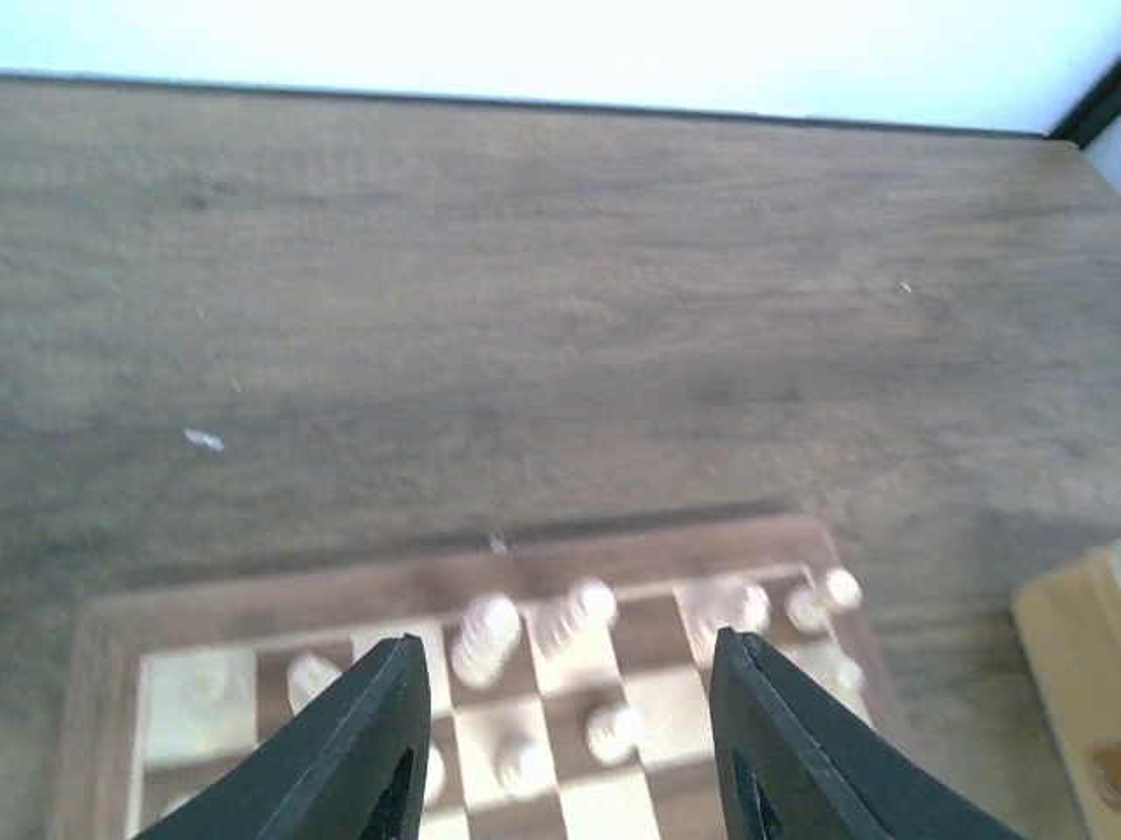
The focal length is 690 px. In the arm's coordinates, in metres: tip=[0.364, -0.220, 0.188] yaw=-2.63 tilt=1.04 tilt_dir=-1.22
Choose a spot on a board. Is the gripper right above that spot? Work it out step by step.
Board: pixel (200, 674)
Where the gripper would land: (453, 792)
Offset right in the picture ≈ -0.084 m
Offset up in the picture ≈ 0.032 m
Picture right, in the arm's axes = (cos(yaw), sin(yaw)) = (cos(-2.63), sin(-2.63)) = (-0.872, -0.490)
Picture up, in the arm's axes = (-sin(yaw), cos(yaw)) = (0.490, -0.872)
Move = offset right × picture right + offset up × picture up = -0.084 × (-0.872, -0.490) + 0.032 × (0.490, -0.872) = (0.089, 0.013) m
Target = tip + move = (0.364, -0.220) + (0.089, 0.013) = (0.453, -0.207) m
Distance to move = √(0.089² + 0.013²) = 0.090 m
Lined up (within 0.02 m)? 0.090 ≥ 0.02, so no
